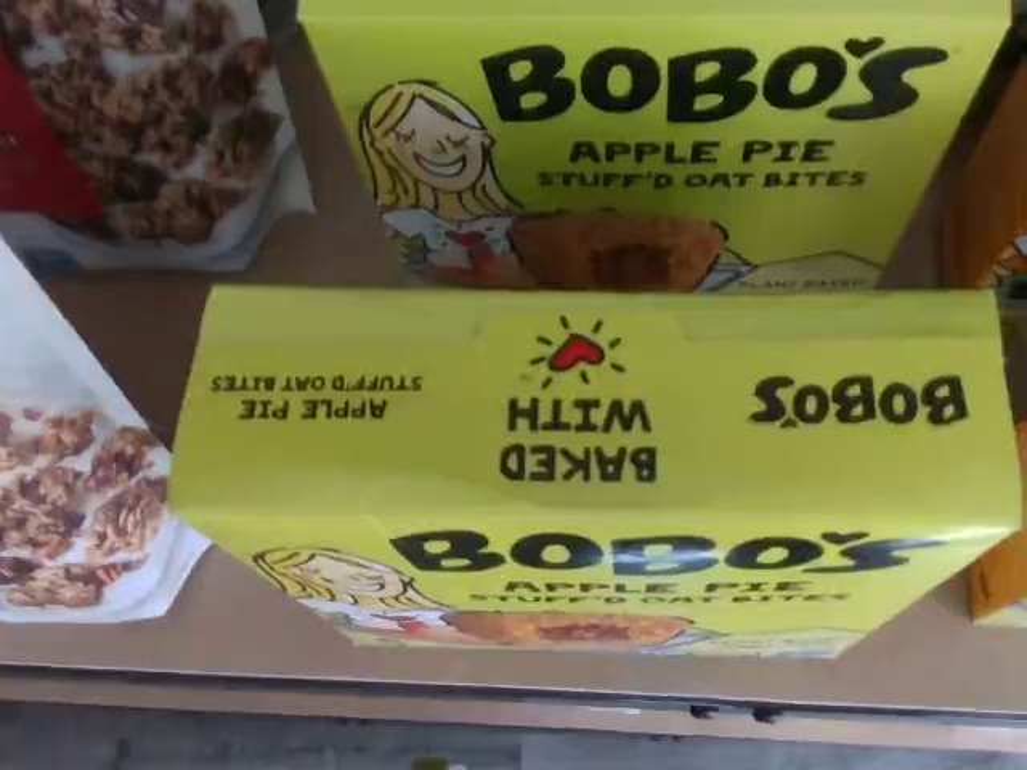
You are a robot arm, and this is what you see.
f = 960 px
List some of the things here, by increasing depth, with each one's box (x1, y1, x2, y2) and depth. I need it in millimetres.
yellow-green snack box: [172, 287, 1019, 656]; 176 mm
yellow-green snack box: [300, 0, 1009, 292]; 249 mm
white granola bag: [0, 241, 209, 622]; 274 mm
white granola bag: [0, 0, 313, 270]; 301 mm

